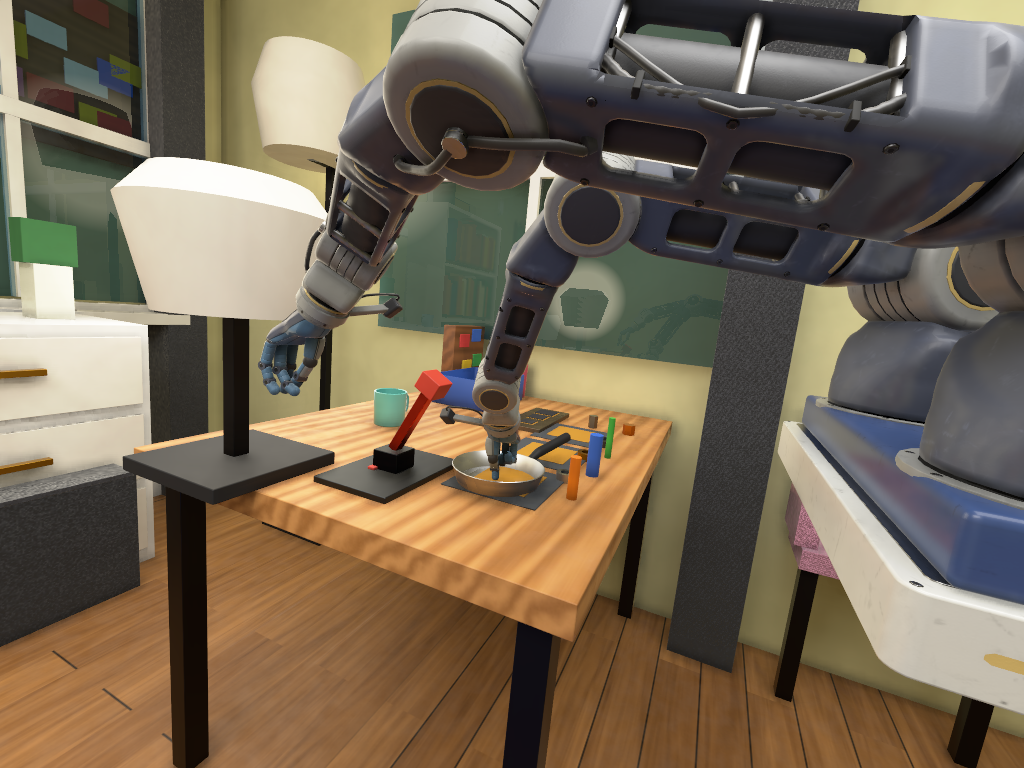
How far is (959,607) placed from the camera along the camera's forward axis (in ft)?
0.675

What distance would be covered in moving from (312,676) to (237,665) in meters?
0.222

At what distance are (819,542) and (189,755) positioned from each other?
1.698 metres

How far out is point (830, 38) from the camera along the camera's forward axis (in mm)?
231

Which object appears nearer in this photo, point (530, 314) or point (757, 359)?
point (530, 314)

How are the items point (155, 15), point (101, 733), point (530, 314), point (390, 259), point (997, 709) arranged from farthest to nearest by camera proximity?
point (155, 15), point (997, 709), point (101, 733), point (530, 314), point (390, 259)

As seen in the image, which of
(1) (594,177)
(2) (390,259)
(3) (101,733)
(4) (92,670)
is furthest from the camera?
(4) (92,670)

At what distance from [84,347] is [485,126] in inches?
71.98

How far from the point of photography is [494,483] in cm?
79.2

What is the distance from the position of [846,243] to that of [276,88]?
1.895 m

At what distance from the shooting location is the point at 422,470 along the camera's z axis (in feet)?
2.876

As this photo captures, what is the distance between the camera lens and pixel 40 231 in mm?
1487

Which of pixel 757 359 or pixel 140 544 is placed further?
pixel 140 544

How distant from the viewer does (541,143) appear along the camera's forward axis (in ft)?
0.801

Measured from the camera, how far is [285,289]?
0.729 m

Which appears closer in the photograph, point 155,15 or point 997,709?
point 997,709

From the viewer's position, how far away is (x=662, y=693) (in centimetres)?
134.5

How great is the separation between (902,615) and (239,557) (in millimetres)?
2132

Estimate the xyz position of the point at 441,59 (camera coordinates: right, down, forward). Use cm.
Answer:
(-3.4, -15.9, 22.2)

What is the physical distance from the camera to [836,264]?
0.444 meters

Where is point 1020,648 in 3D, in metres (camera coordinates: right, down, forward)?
(0.222, 0.116, 0.198)

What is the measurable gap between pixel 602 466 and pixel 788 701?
40.63 inches

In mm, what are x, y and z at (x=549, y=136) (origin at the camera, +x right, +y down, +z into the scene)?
(21, -138, 254)
